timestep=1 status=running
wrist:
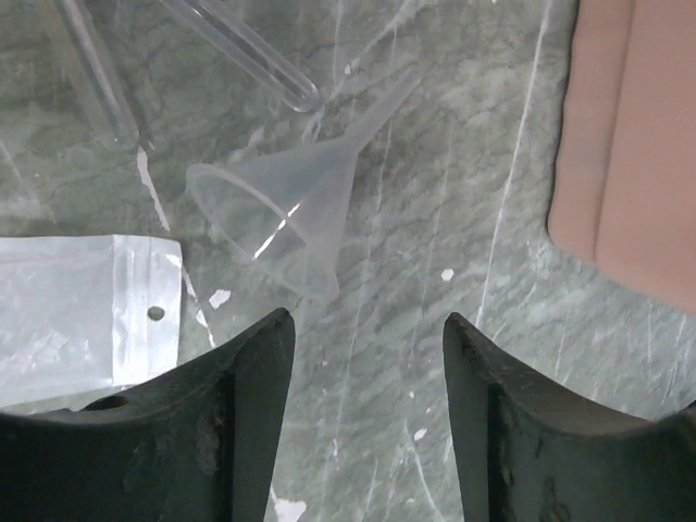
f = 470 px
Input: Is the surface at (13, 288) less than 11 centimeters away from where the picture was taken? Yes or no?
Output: no
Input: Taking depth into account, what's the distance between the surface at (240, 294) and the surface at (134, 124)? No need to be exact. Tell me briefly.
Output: It comes to 7 centimeters.
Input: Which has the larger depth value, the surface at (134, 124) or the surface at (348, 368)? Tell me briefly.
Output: The farther one is the surface at (348, 368).
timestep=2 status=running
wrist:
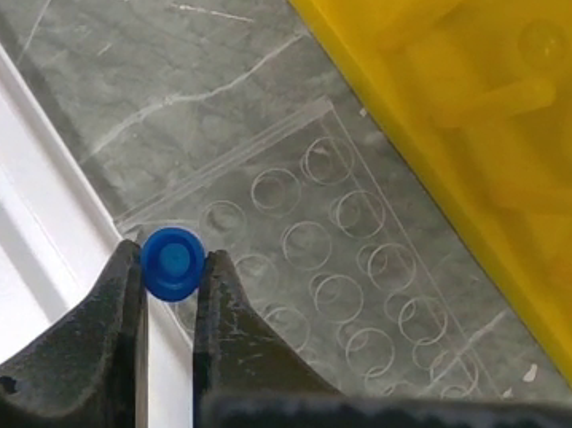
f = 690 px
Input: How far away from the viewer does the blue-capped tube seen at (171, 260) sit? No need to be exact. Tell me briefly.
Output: About 13 centimeters.
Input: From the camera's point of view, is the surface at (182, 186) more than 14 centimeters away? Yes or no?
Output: yes
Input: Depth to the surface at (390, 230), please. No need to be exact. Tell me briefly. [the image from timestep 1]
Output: Around 22 centimeters.
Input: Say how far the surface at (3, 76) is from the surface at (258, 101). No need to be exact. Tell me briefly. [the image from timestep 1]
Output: About 8 centimeters apart.
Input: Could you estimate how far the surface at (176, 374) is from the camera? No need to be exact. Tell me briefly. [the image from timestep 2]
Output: I'd estimate 8 centimeters.
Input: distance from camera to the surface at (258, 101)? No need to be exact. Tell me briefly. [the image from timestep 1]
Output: The depth is 18 centimeters.
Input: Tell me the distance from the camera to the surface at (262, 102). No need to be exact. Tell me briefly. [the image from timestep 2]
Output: 24 centimeters, roughly.
